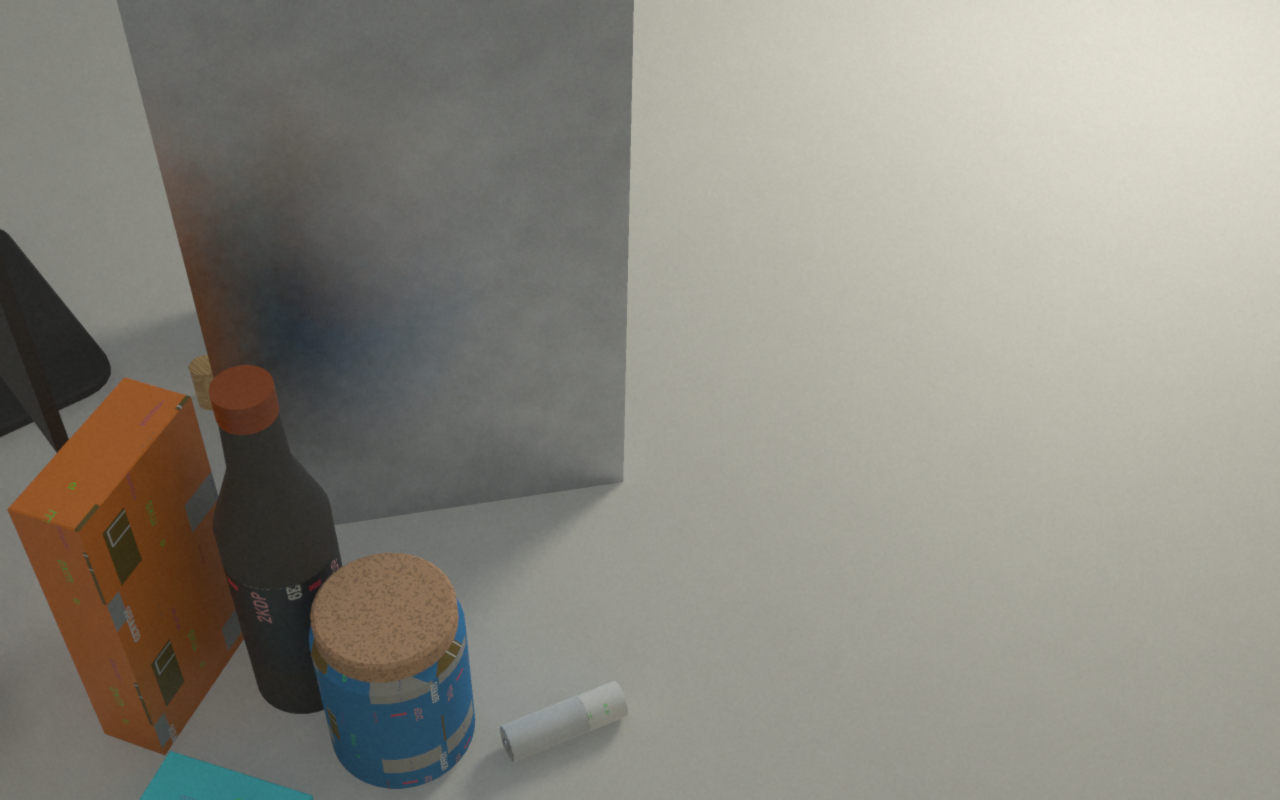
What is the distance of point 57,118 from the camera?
48.60 inches

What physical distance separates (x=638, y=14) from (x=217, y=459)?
0.640 m

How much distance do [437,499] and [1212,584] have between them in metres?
0.489

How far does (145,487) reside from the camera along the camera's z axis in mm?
715

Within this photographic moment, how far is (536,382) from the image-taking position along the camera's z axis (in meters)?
0.877

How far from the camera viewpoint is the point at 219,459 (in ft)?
3.163

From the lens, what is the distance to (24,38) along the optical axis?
132.2 centimetres

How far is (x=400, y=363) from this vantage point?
0.842 metres

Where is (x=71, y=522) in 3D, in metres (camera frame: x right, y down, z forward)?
(-0.262, 0.057, 0.673)

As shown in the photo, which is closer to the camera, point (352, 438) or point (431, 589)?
point (431, 589)

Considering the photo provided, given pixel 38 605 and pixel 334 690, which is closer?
pixel 334 690

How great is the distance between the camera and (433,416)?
2.881 feet

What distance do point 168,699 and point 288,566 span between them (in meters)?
0.125

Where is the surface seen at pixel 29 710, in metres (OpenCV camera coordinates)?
(-0.346, 0.176, 0.825)

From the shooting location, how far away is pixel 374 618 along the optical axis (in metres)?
0.735

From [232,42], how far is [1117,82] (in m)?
0.893

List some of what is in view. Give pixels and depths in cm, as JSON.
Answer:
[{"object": "battery", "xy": [563, 721], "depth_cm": 80.6}, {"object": "bottle", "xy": [270, 537], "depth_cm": 72.5}]
